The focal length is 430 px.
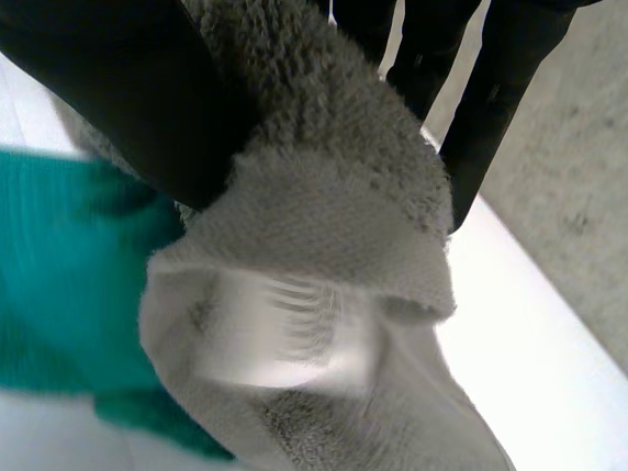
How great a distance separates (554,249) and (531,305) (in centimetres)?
10.8

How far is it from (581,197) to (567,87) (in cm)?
13.5

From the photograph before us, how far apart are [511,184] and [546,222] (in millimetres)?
65

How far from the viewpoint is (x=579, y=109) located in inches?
20.40

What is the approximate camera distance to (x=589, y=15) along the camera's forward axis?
502 millimetres

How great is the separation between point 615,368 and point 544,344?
0.139 metres

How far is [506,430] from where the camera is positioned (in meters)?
0.316

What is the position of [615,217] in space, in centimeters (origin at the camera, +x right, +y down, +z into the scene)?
(35.0, -2.1, 50.6)

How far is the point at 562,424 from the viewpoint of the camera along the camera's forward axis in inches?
14.37

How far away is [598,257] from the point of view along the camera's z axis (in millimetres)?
520

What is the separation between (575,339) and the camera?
496 millimetres

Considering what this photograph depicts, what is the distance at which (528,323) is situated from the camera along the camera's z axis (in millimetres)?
458

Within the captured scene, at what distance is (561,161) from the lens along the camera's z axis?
0.536m

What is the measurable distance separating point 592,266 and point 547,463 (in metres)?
0.299

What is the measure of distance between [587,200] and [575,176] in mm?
32

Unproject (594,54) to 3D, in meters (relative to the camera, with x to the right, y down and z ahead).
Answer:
(0.329, -0.213, 0.503)

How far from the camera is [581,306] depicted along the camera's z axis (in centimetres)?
53.8

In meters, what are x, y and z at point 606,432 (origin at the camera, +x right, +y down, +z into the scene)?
(0.265, 0.178, 0.400)
